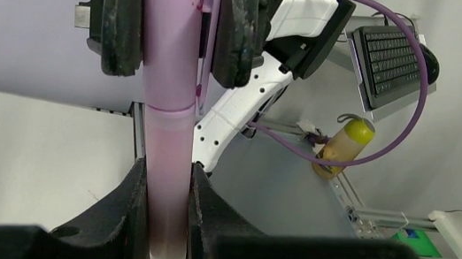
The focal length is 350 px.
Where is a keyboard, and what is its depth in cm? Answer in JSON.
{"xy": [386, 55], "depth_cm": 65.5}
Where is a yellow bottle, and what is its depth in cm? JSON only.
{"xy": [344, 147], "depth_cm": 82.5}
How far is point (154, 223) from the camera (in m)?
0.120
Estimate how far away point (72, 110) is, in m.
0.733
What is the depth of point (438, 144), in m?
1.261
